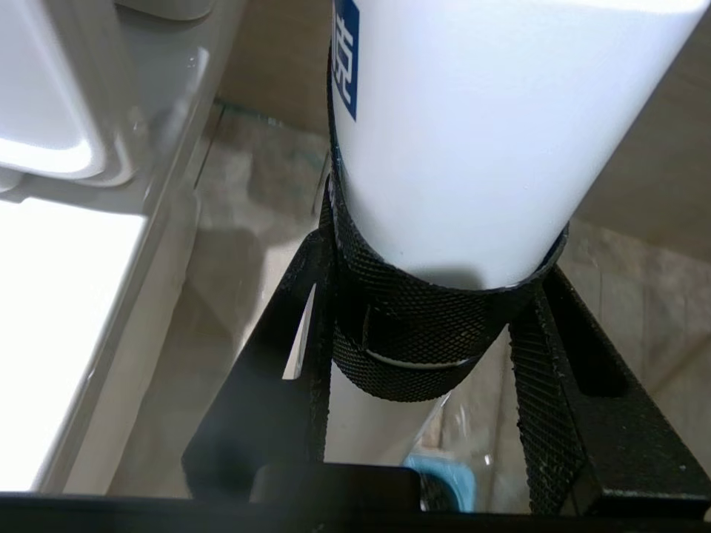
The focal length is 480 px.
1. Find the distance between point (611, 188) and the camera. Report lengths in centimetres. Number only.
70.4
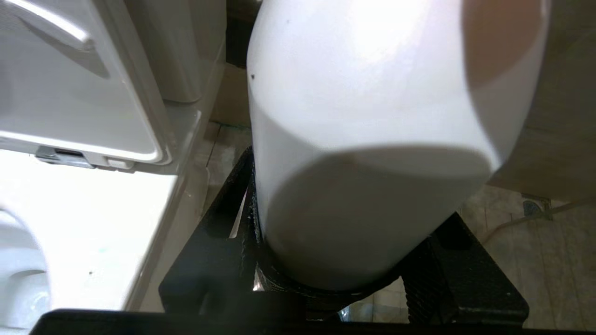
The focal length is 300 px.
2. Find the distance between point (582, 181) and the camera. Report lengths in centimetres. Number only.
79.6
